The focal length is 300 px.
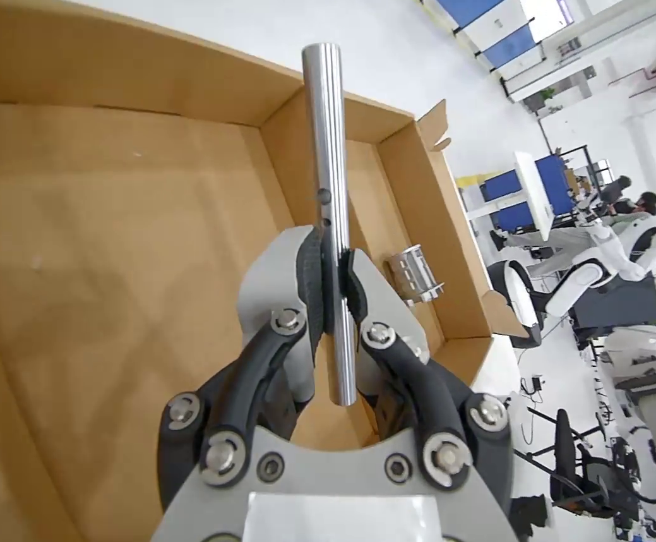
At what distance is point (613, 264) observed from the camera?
183.3cm

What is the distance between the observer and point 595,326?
14.664 feet

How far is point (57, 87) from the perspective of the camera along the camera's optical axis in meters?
0.149

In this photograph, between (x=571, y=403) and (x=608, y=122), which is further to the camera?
(x=608, y=122)

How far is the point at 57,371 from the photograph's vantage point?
0.140 meters

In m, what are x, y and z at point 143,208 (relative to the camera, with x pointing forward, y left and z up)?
(0.185, 0.115, 0.038)

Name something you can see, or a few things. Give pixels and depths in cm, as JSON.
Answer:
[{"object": "hub", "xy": [413, 275], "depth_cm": 34.0}, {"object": "rod", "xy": [326, 139], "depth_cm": 11.4}, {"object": "box", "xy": [100, 222], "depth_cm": 16.6}]

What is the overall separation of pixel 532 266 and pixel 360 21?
2618 mm

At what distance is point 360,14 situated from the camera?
210.6 centimetres

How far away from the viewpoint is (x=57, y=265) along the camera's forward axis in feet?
0.488

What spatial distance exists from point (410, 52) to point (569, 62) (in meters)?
4.049

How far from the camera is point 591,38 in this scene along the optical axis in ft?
13.925

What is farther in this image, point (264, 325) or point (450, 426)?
point (264, 325)

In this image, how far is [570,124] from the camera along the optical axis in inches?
199.10

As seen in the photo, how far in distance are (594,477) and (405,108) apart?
2.890 meters

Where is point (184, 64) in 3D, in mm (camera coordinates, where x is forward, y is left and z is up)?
(170, 85, 122)

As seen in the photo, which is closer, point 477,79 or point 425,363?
point 425,363

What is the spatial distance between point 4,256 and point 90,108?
99mm
